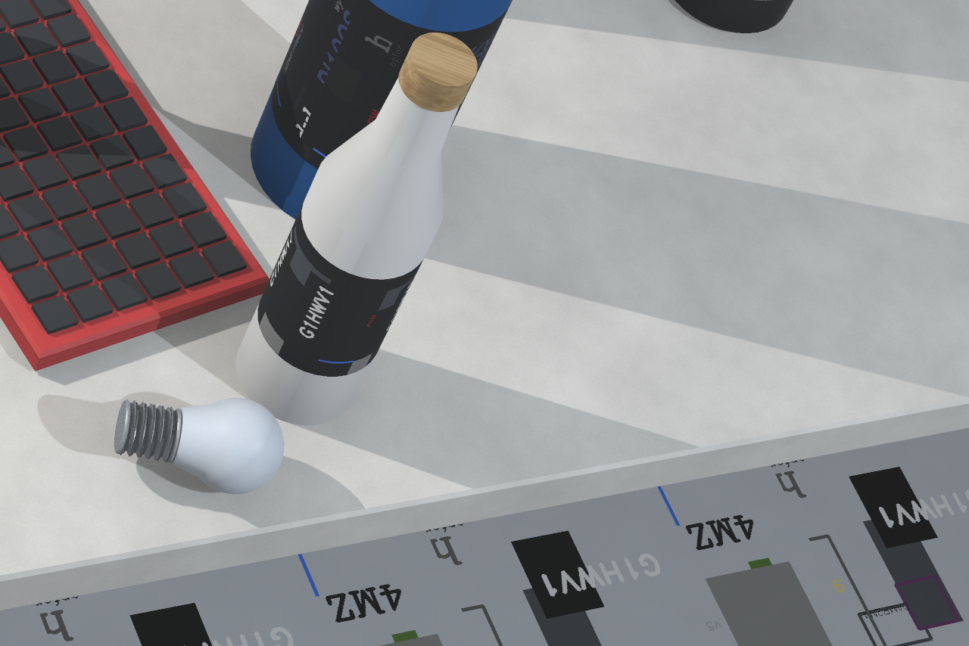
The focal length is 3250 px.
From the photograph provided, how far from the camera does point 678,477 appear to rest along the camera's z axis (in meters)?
1.622

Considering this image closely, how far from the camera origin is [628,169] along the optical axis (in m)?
1.708

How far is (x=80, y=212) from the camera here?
5.092 ft

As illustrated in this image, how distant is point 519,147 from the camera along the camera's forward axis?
66.61 inches

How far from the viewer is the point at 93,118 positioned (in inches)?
62.50

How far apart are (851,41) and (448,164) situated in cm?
28.3

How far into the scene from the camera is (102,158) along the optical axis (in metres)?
1.574

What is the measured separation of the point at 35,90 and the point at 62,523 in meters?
0.244

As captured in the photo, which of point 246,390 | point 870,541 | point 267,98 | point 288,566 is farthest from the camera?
point 870,541

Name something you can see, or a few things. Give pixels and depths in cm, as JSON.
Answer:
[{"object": "bulb", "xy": [207, 440], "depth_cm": 146.9}]

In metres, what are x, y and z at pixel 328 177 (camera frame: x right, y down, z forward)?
(-0.069, -0.064, 1.436)

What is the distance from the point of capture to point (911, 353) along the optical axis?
1.693 meters

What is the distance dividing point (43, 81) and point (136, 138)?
55 millimetres

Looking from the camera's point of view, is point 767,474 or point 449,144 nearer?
point 449,144

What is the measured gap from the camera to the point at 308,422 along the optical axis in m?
1.536

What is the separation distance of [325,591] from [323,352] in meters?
1.109

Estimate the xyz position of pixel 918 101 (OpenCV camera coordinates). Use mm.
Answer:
(242, -123, 1812)

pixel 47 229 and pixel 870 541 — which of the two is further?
pixel 870 541
